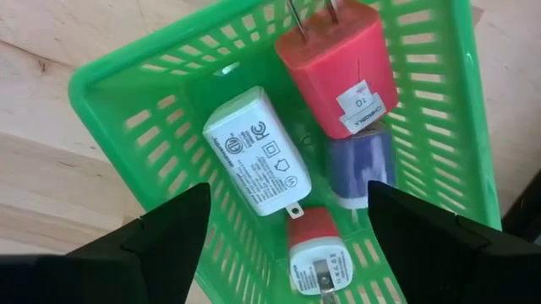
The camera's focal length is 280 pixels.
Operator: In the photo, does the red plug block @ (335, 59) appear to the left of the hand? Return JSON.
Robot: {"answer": false}
